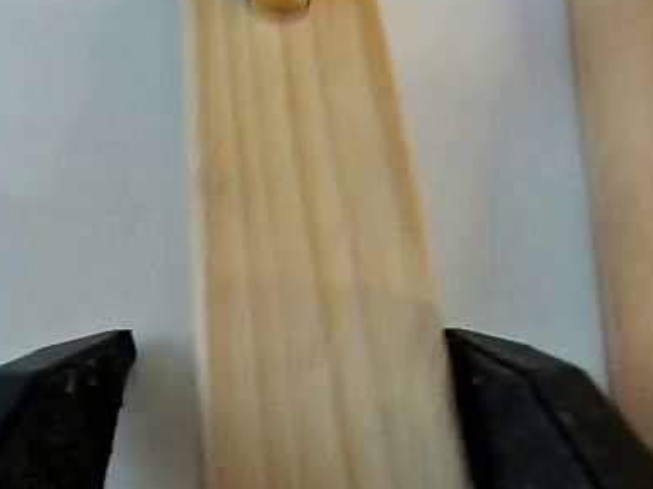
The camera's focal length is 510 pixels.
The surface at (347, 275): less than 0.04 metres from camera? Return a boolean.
False
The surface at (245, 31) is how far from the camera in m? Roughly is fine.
0.11 metres.
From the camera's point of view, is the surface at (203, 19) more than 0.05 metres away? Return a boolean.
True
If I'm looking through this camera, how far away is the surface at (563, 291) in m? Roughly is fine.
0.13 metres.
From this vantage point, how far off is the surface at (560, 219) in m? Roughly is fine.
0.13 metres.
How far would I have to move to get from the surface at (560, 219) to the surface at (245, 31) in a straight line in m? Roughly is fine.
0.08 metres.
